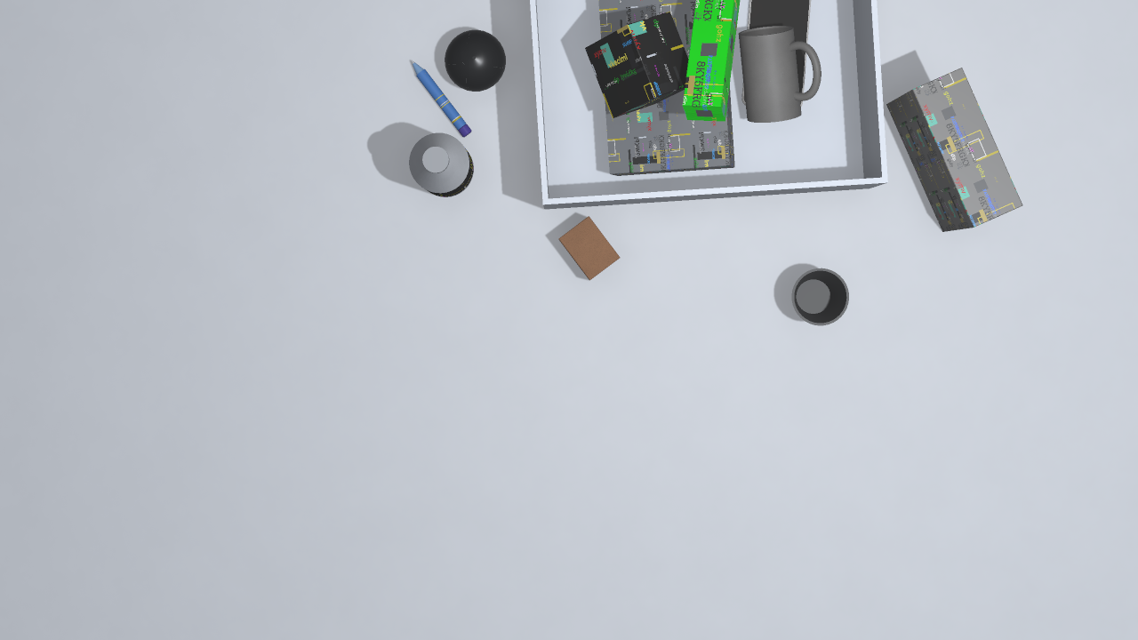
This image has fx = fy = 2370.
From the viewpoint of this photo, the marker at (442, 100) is 2.9 metres away.
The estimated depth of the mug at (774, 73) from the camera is 2.8 metres.
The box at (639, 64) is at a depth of 2.7 metres.
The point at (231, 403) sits 2.9 metres from the camera.
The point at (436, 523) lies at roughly 2.9 metres from the camera.
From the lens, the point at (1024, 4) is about 2.9 metres away.
